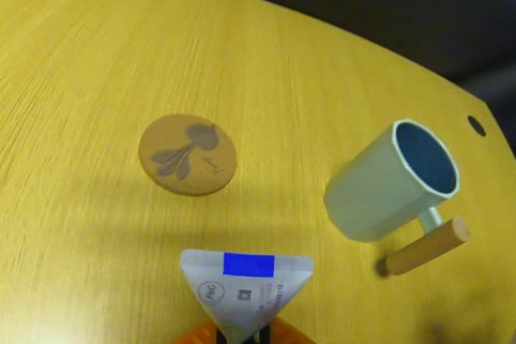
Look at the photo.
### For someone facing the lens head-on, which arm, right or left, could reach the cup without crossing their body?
left

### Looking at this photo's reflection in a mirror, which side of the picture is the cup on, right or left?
left

